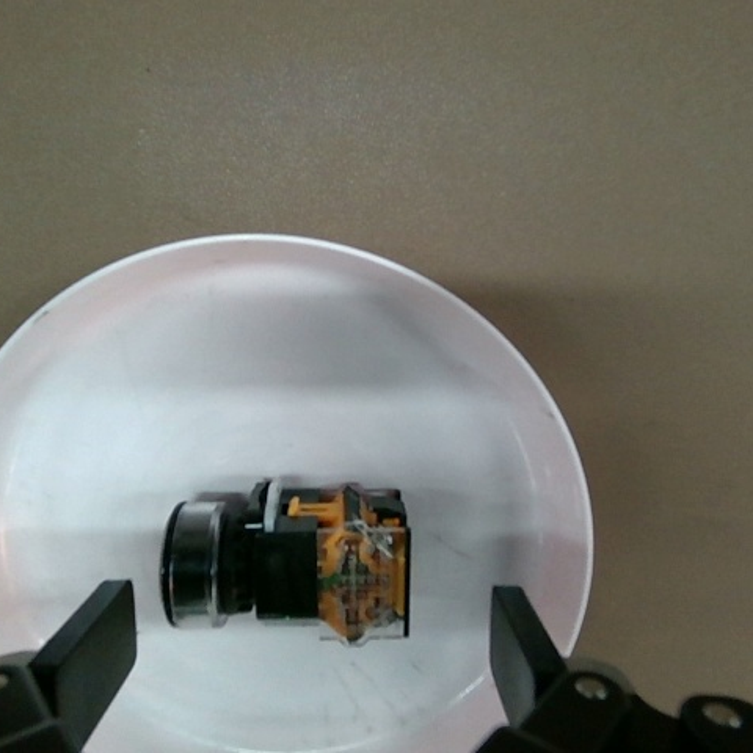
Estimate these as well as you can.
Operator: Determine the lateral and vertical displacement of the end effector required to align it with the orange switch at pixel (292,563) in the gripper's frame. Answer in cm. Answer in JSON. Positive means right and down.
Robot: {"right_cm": -0.7, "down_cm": -1.1}
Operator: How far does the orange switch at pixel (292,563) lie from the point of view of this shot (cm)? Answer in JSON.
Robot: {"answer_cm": 16.0}
